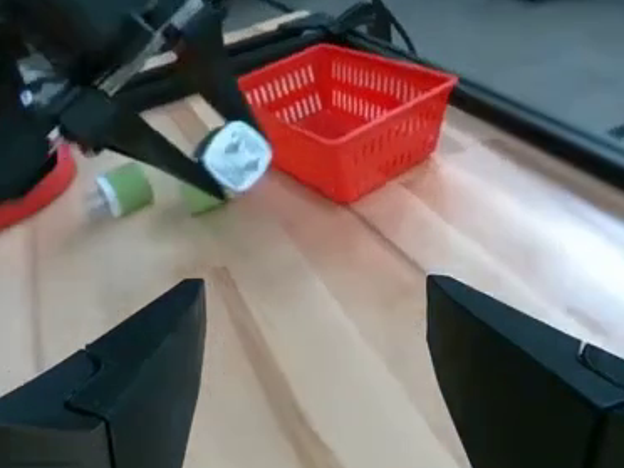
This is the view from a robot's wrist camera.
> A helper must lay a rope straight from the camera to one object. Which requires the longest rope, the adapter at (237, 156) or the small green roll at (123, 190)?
the small green roll
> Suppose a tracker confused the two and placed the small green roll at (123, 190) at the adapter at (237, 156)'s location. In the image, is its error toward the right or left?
right
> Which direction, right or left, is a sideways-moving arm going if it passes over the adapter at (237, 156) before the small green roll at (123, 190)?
left
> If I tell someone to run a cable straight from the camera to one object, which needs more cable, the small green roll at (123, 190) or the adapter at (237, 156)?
the small green roll
